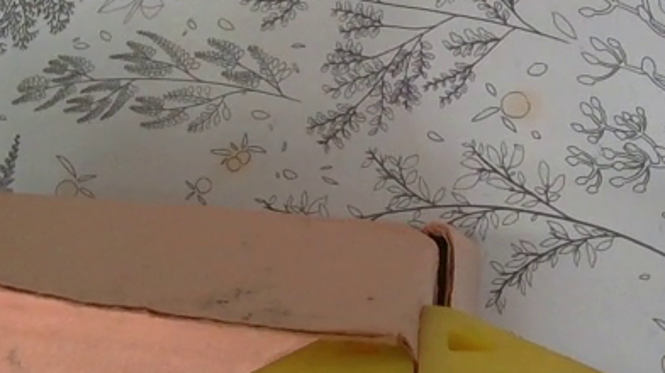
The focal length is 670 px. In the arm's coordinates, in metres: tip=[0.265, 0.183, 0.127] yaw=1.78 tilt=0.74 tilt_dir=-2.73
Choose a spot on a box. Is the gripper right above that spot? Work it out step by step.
Box: pixel (26, 316)
Where the gripper would land: (482, 315)
Error right in the picture ≈ -0.065 m
Error up in the picture ≈ 0.005 m
Picture right, in the arm's axes = (cos(yaw), sin(yaw)) = (cos(1.78), sin(1.78)) = (-0.208, 0.978)
Picture up, in the arm's axes = (-sin(yaw), cos(yaw)) = (-0.978, -0.208)
Move = error right × picture right + error up × picture up = -0.065 × (-0.208, 0.978) + 0.005 × (-0.978, -0.208) = (0.009, -0.065) m
Goal = tip + move = (0.265, 0.183) + (0.009, -0.065) = (0.274, 0.118) m
Distance to move = √(0.009² + (-0.065)²) = 0.066 m
Lined up (within 0.02 m)? 0.066 ≥ 0.02, so no
